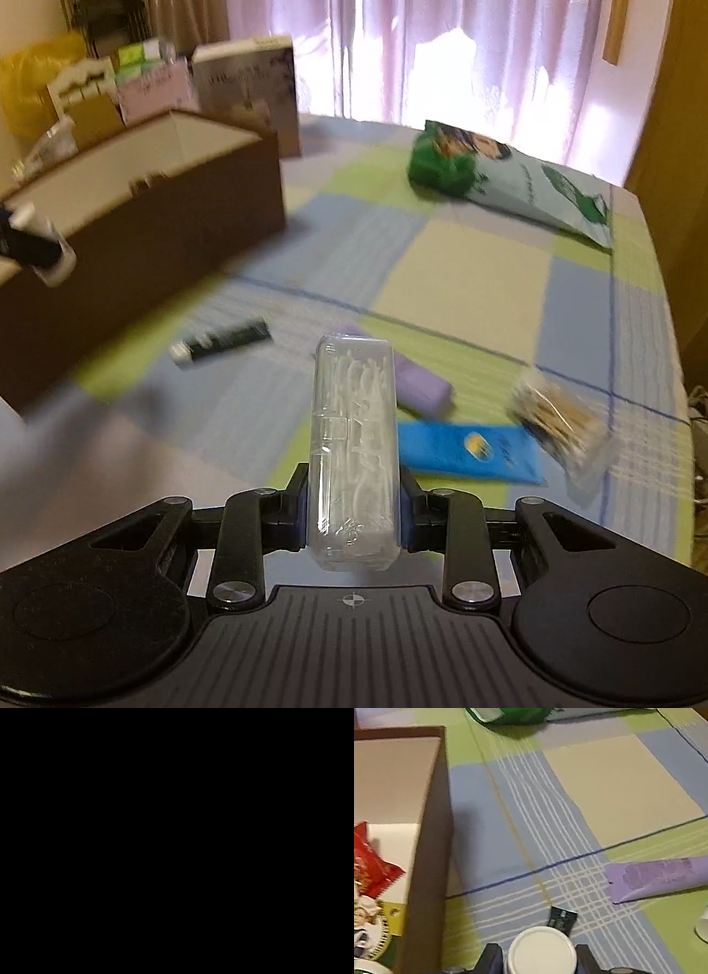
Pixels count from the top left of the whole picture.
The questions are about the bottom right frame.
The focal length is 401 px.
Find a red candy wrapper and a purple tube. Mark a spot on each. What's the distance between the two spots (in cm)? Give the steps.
Red candy wrapper: at (363, 860), depth ~ 33.3 cm
Purple tube: at (663, 877), depth ~ 35.8 cm
Gap across the image ~ 27.2 cm
Depth gap = 35.8 - 33.3 = 2.5 cm
Straight-line distance = sqrt(gap across the image**2 + depth gap**2) = sqrt(27.2**2 + 2.5**2) = 27.3 cm
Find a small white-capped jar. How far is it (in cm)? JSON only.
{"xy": [541, 968], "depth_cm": 12.9}
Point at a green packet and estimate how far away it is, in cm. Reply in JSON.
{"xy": [354, 944], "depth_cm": 30.8}
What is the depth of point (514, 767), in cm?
47.4
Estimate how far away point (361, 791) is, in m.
0.364
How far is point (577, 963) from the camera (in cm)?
12.8
